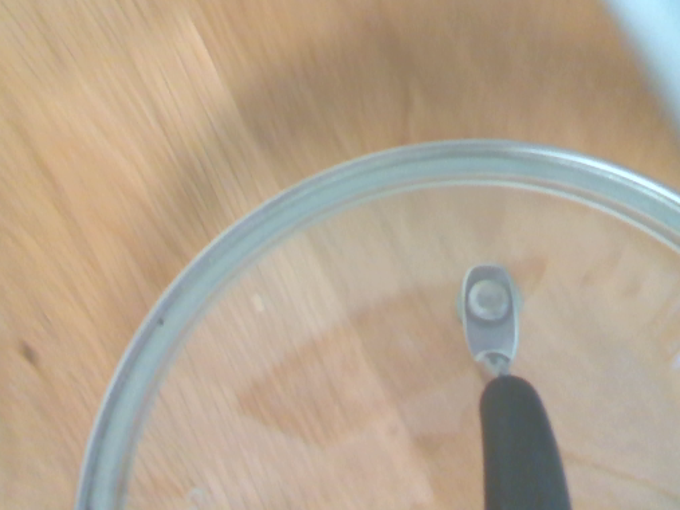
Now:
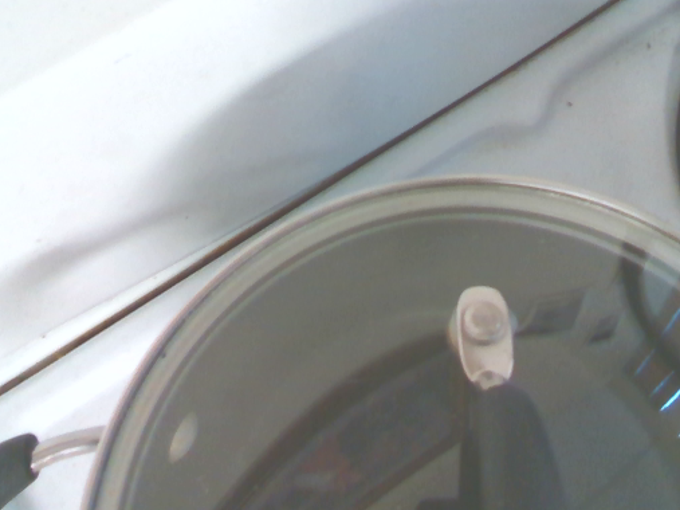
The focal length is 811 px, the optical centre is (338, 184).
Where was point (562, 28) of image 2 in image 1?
out of view
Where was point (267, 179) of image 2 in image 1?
out of view
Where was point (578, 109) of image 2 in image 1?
out of view
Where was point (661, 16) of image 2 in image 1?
out of view
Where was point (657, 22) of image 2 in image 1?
out of view
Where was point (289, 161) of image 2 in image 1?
out of view
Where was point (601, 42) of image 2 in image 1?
out of view
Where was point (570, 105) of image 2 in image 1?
out of view
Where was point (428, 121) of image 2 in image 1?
out of view
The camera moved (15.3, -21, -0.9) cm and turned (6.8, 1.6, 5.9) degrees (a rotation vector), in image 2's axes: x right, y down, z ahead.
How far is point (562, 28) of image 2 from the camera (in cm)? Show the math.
In image 1: out of view, so can't triangulate
Depth ≈ 34.3 cm
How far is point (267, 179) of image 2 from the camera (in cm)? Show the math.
In image 1: out of view, so can't triangulate
Depth ≈ 30.6 cm
